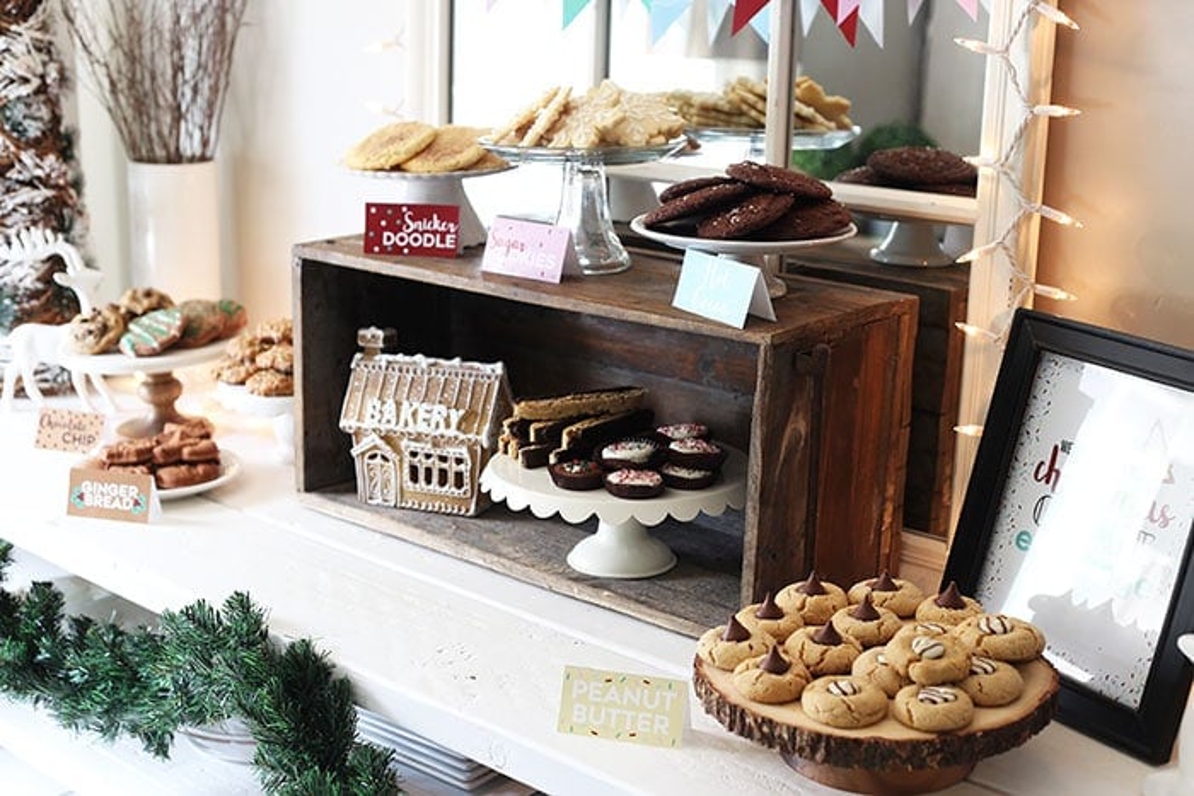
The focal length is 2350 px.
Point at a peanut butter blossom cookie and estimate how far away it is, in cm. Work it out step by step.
Location: (843, 701)
Edges: (800, 697), (886, 706)
Span in the image = √((886 − 800)² + (706 − 697)²) = 86 px
Physical span ≈ 6.3 cm
Depth = focal length × physical span ÷ span in the image = 2350 × 6.3 ÷ 86 = 172.2 cm
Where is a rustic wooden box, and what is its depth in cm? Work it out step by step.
Location: (688, 370)
Edges: (299, 350), (903, 467)
Span in the image = √((903 − 299)² + (467 − 350)²) = 615 px
Physical span ≈ 55.5 cm
Depth = focal length × physical span ÷ span in the image = 2350 × 55.5 ÷ 615 = 212.1 cm
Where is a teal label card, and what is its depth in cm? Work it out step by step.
Location: (722, 288)
Edges: (681, 276), (773, 309)
Span in the image = √((773 − 681)² + (309 − 276)²) = 98 px
Physical span ≈ 8.1 cm
Depth = focal length × physical span ÷ span in the image = 2350 × 8.1 ÷ 98 = 194.2 cm
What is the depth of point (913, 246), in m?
2.09
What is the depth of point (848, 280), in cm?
213.6
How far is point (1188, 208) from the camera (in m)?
1.93
